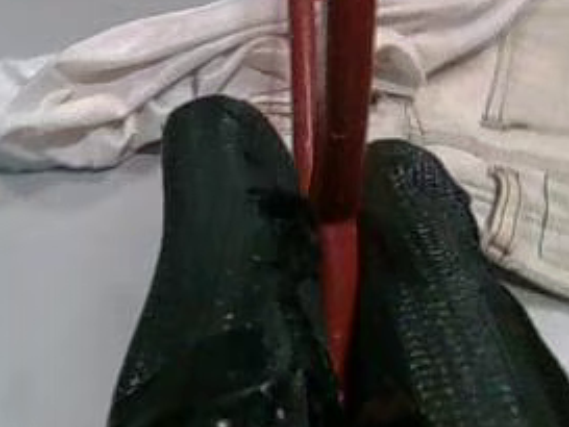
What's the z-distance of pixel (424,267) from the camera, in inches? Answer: Estimated at 2.8 inches.
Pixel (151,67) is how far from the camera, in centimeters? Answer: The camera is 37.5 centimeters from pixel (151,67).
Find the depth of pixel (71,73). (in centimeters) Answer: I'd estimate 36.5 centimeters.
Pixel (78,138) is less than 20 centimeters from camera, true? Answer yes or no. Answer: no
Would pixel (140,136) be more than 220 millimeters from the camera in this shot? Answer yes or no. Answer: yes
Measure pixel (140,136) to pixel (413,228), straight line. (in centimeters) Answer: It comes to 30.6 centimeters.
